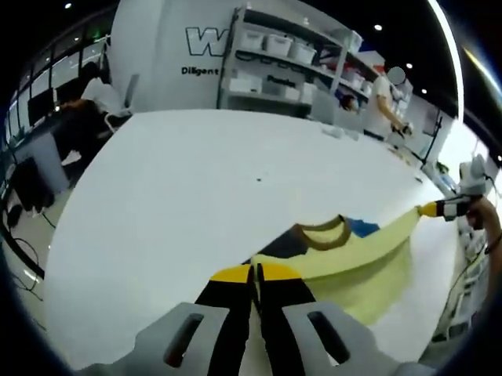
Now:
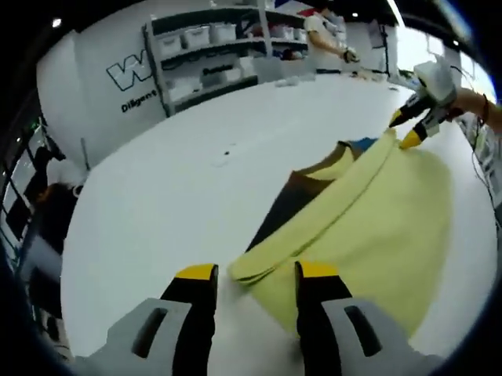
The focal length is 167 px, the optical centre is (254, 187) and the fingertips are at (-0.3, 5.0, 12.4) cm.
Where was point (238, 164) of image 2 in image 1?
[262, 193]
